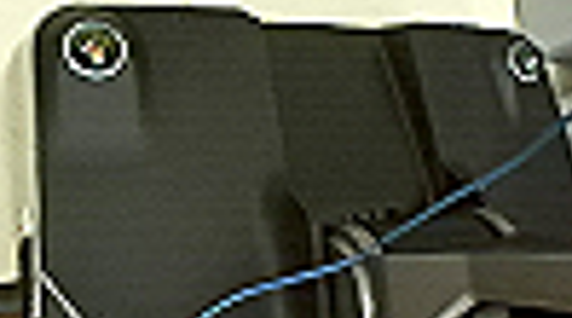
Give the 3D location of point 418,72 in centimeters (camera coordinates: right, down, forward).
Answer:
(15.9, -10.4, 62.0)

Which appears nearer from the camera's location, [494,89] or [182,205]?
[182,205]

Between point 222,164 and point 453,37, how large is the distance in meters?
0.356

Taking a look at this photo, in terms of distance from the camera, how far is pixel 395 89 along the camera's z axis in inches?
25.32

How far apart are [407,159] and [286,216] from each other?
0.203 m

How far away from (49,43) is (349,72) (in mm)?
330

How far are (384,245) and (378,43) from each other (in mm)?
320

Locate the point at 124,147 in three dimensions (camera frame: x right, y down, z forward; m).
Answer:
(-0.143, -0.011, 0.469)

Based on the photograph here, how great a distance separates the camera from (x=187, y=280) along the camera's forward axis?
0.453 m

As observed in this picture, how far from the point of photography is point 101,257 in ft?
1.443

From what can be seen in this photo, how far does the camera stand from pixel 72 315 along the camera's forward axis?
16.65 inches

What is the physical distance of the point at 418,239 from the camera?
44.7 cm

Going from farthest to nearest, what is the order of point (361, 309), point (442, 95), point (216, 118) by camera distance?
1. point (442, 95)
2. point (216, 118)
3. point (361, 309)

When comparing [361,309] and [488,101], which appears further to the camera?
[488,101]

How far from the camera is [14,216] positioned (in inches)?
26.91

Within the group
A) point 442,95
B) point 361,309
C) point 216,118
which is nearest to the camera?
point 361,309

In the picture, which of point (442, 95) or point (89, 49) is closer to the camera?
point (89, 49)

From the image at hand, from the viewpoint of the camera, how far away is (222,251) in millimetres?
467

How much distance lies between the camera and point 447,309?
0.375m

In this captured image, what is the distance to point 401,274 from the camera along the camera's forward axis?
0.399 meters

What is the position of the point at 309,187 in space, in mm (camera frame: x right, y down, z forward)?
(24, 30, 549)

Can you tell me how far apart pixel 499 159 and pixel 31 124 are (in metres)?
0.509

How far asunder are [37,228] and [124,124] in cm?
11.2
